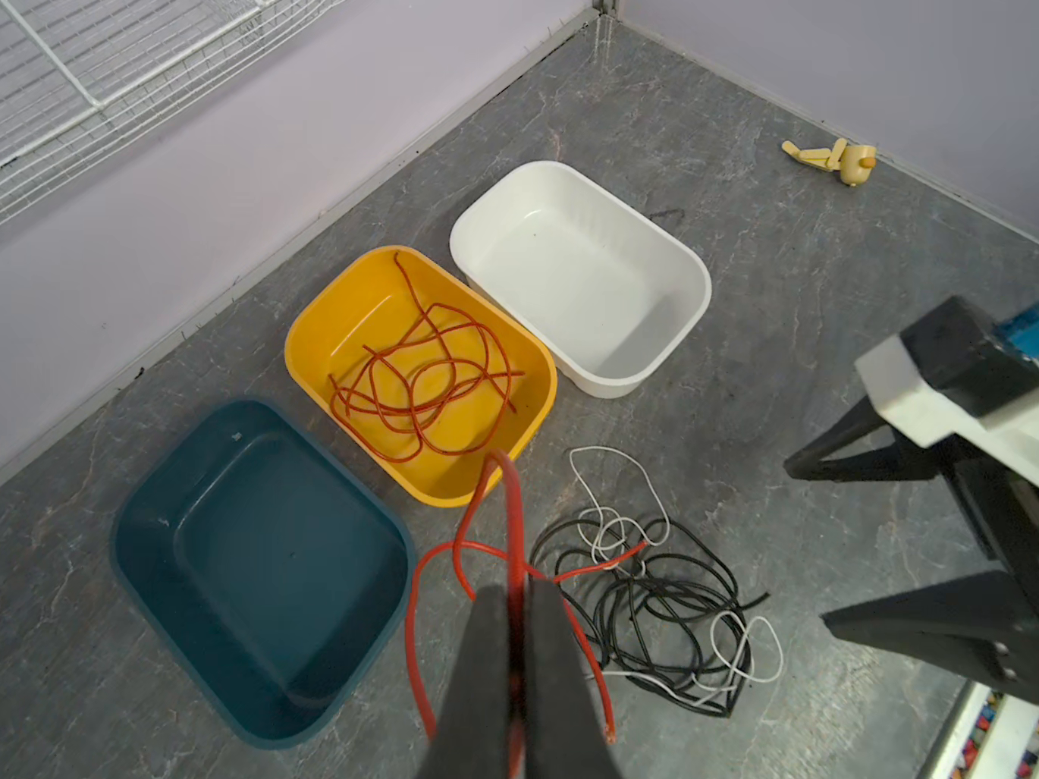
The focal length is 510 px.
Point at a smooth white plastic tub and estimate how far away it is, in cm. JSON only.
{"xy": [565, 258], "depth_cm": 57.4}
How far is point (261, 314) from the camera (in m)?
0.58
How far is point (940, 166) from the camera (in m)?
0.60
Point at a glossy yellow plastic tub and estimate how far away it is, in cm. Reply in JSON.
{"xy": [362, 311], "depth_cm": 54.9}
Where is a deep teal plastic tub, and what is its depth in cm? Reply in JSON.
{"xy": [262, 554], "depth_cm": 45.8}
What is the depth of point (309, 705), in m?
0.40
